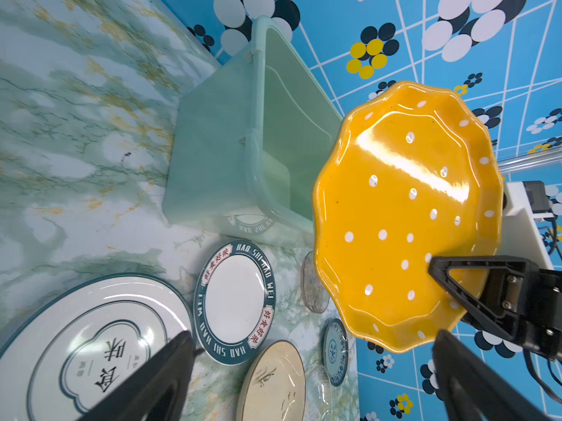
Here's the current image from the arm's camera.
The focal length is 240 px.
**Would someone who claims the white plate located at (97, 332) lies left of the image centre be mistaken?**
no

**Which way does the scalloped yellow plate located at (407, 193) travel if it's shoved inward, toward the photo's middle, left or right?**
left

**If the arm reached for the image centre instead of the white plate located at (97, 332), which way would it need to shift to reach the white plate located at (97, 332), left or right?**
left

